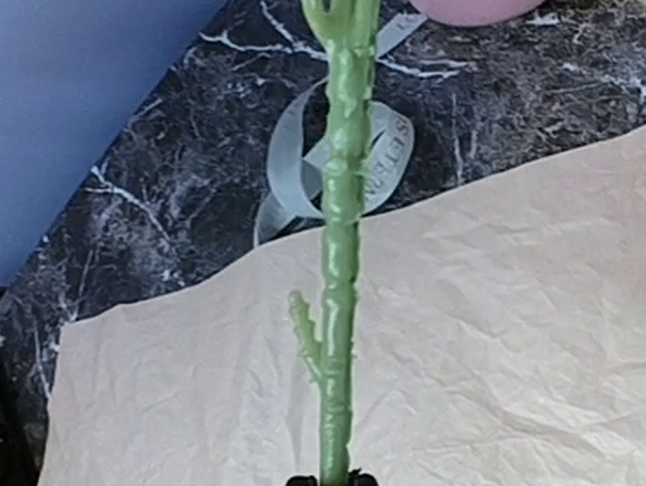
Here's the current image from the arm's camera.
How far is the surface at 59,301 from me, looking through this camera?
Roughly 0.488 metres.

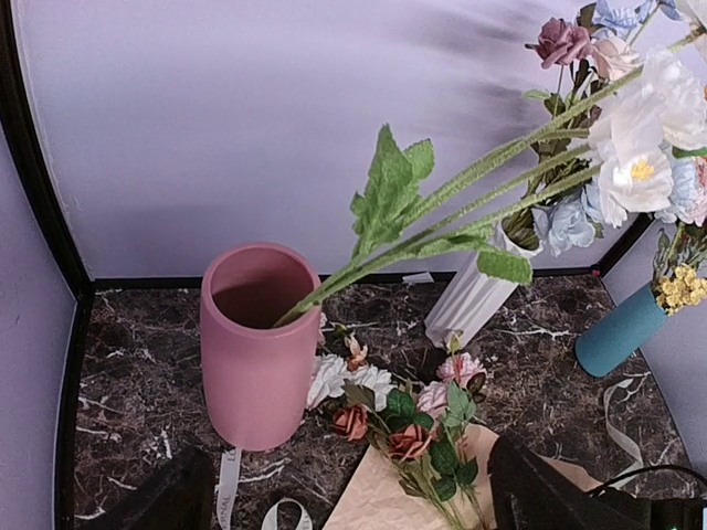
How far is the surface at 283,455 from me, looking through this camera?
Roughly 0.437 metres.

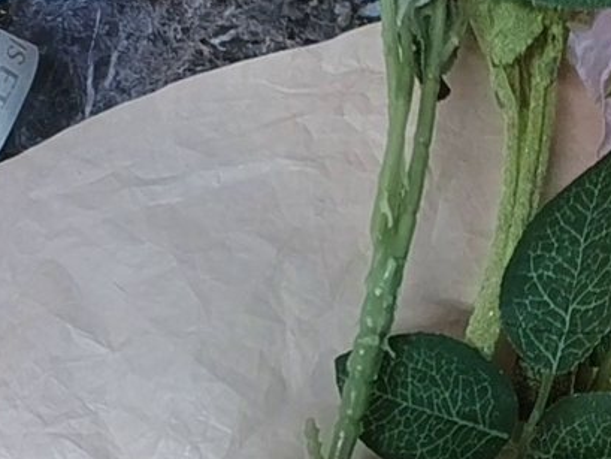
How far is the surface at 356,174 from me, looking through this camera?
Roughly 0.146 metres.

